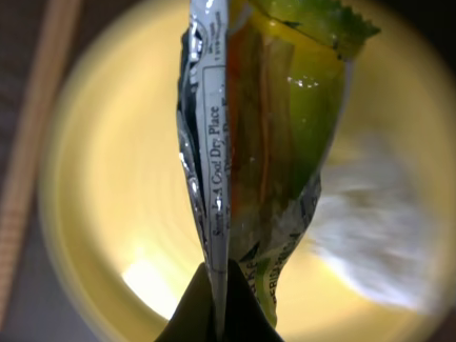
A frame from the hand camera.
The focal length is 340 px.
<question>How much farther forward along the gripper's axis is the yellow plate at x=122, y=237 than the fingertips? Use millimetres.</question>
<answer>72 millimetres.</answer>
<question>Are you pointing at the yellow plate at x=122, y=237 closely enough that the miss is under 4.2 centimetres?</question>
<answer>Nope.</answer>
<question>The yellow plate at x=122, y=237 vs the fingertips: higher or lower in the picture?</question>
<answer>Higher.</answer>
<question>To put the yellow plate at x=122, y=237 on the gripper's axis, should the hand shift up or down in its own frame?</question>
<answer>Down.</answer>
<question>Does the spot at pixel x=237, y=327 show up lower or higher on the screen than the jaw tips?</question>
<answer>Lower.</answer>
